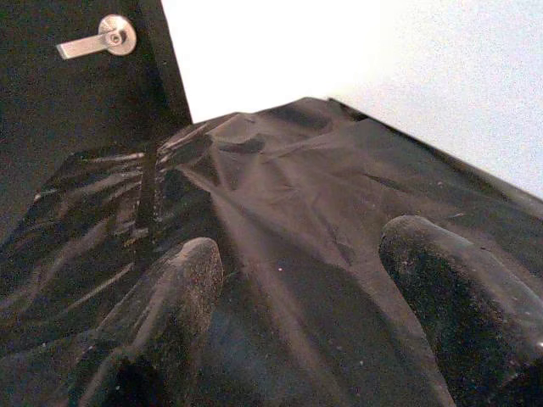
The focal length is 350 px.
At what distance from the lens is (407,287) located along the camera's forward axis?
3.55 inches

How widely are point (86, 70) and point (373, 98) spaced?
0.46 meters

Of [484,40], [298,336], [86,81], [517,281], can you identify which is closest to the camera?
[517,281]

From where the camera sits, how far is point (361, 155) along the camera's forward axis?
343 millimetres

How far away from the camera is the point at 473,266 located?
6.9 cm

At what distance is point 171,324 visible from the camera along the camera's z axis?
0.222 ft

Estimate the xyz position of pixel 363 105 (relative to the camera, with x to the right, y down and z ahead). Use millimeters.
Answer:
(107, -120, 425)

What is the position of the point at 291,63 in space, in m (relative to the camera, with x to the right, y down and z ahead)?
(0.022, -0.215, 0.530)

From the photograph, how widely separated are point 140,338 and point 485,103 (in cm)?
31.8

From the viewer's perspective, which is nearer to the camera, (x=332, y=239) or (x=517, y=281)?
(x=517, y=281)

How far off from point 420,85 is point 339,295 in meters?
0.24

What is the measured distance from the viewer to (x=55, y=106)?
0.56 metres

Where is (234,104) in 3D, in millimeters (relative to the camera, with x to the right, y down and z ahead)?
(-66, -154, 541)

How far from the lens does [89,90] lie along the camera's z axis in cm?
56.9

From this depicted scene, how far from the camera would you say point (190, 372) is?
77 mm

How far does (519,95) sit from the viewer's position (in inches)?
10.34

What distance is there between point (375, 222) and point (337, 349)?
0.352 ft

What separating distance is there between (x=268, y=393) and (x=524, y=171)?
250 mm

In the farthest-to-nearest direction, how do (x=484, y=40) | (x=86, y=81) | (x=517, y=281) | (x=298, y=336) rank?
(x=86, y=81) > (x=484, y=40) > (x=298, y=336) > (x=517, y=281)

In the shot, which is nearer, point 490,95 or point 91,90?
point 490,95

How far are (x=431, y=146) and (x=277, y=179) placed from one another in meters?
0.16

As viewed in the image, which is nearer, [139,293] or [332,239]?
[139,293]

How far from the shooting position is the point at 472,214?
0.858ft
